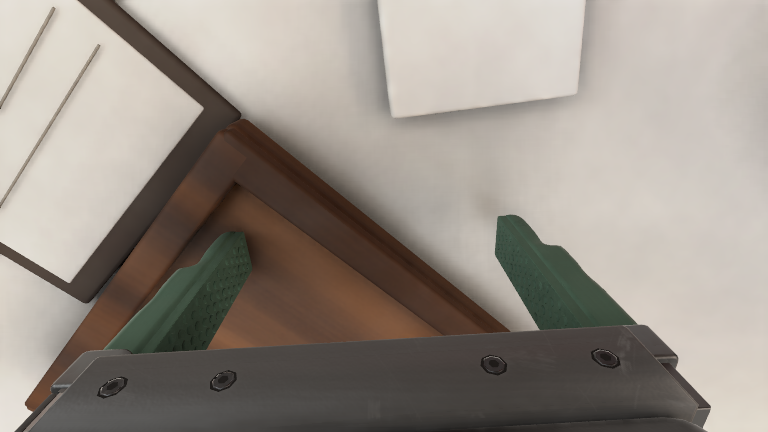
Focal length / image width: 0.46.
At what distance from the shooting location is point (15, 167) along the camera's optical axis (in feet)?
0.532

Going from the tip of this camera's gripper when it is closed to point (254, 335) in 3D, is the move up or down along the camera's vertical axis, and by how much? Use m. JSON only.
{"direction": "down", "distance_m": 0.049}

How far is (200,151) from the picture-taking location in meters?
0.161

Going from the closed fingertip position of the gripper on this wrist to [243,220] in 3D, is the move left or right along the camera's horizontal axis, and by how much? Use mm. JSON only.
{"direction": "left", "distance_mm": 56}

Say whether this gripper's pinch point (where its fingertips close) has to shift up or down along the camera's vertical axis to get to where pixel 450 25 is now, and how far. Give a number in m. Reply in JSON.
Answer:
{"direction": "up", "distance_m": 0.082}

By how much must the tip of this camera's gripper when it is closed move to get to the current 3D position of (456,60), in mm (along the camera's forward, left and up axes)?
(-25, -33, 71)

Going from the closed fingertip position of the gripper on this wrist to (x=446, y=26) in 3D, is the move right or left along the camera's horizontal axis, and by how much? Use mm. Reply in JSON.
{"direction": "right", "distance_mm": 28}

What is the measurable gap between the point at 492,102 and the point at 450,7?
38 millimetres

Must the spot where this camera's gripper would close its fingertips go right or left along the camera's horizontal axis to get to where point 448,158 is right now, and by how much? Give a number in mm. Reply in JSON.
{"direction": "right", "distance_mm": 35}

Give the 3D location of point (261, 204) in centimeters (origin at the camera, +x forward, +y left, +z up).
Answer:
(15.7, 5.3, 0.5)

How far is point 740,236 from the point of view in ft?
0.617

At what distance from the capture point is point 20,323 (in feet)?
0.671

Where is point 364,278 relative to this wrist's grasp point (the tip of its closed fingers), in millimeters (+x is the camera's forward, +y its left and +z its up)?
(9, 4, -18)

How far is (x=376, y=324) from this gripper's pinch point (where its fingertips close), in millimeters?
48

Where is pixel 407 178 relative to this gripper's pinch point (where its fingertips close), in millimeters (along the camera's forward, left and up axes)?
(9, -17, 30)

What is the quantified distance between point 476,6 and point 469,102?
33 mm

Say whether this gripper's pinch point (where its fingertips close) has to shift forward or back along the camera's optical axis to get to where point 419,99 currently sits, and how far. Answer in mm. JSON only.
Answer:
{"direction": "back", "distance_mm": 20}

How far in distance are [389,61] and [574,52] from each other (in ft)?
0.230

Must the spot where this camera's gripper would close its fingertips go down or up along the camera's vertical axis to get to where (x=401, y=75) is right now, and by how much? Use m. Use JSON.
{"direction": "up", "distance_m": 0.066}

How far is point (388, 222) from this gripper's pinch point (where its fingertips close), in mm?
22
